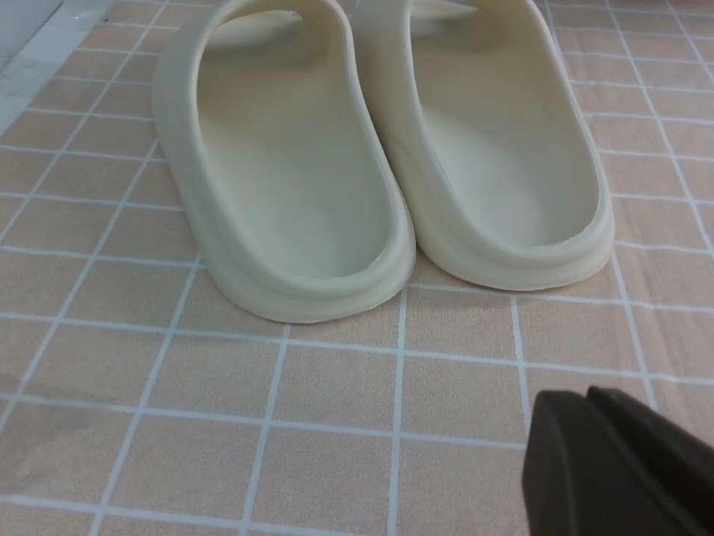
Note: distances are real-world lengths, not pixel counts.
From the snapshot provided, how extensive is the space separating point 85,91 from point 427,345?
1.007 feet

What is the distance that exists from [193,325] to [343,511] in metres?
0.112

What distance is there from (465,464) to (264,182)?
172 mm

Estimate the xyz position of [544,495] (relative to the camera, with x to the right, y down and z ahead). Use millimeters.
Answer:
(29, 36, 107)

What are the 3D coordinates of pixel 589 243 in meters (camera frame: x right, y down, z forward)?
(0.104, -0.011, 0.307)

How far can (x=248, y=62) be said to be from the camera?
1.313ft

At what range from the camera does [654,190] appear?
1.238 ft

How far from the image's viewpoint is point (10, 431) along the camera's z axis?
0.259 metres

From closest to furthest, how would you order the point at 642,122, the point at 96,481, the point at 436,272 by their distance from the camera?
1. the point at 96,481
2. the point at 436,272
3. the point at 642,122

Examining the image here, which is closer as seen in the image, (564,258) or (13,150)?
(564,258)

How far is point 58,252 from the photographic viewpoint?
0.335 meters

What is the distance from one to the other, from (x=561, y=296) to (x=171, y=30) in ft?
1.211

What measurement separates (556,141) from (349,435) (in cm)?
18.8

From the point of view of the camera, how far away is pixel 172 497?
24.1cm

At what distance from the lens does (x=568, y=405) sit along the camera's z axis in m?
0.109

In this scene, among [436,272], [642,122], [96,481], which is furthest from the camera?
[642,122]

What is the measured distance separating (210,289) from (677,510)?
25.7 centimetres

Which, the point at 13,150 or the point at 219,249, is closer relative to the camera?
the point at 219,249

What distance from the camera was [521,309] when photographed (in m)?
0.312

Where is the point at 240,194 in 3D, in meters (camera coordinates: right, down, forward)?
(-0.058, -0.037, 0.333)

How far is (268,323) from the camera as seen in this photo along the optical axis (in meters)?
0.303

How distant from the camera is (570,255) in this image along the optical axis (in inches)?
11.95

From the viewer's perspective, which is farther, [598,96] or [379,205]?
[598,96]
